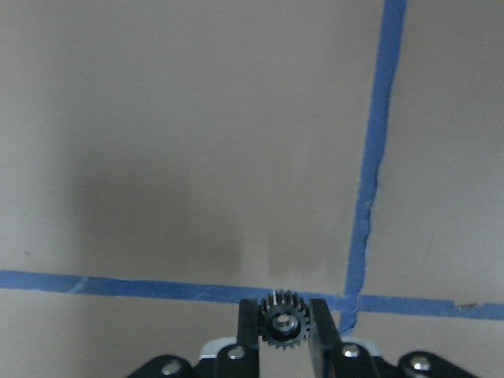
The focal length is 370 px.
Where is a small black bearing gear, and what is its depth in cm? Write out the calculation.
Pixel: (284, 315)
Edge pixels: (284, 291), (284, 348)
Apparent size = 348 - 291 = 57 px
Actual size ≈ 2.3 cm
Depth = focal length · actual size / apparent size = 370 · 2.3 / 57 = 14.9 cm
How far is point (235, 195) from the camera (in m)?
0.20
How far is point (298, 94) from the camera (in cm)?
19.3
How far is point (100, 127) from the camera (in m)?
0.20
